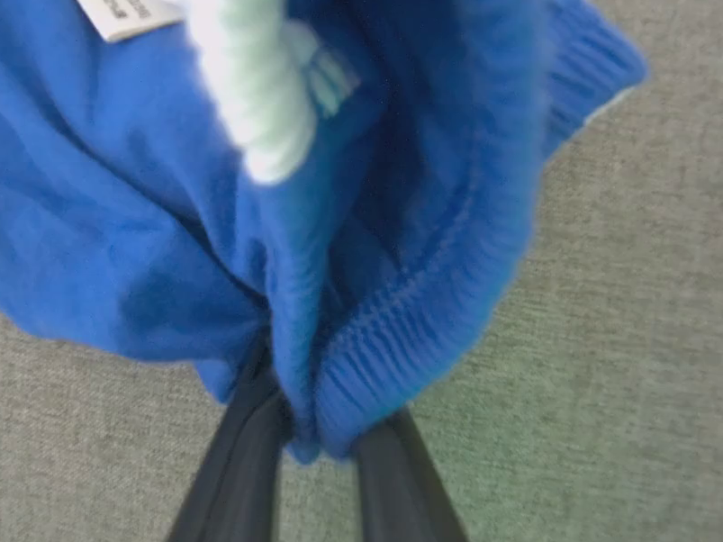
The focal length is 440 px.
(1) What's the depth of pixel (510, 448) in this frame? Report lengths in centimeters.
Solution: 10.8 centimeters
(2) What's the depth of pixel (567, 479) in this frame? Report lengths in centimeters.
Solution: 10.9 centimeters
(3) What's the depth of pixel (533, 455) in this frame? Report lengths in centimeters.
Solution: 10.8 centimeters
(4) What's the depth of pixel (582, 519) in this frame? Report lengths in centimeters.
Solution: 10.9 centimeters
(5) What's the depth of pixel (15, 389) in this frame? Report lengths in centimeters.
Solution: 10.5 centimeters
(6) What's the depth of pixel (545, 426) in this frame? Report lengths in centimeters.
Solution: 10.8 centimeters
(7) I'd like the distance from the camera to pixel (106, 432). Report lengths in centimeters.
Solution: 10.6 centimeters
(8) Next, the distance between pixel (533, 455) and pixel (15, 389). Report lengths in centimeters.
Solution: 12.8 centimeters
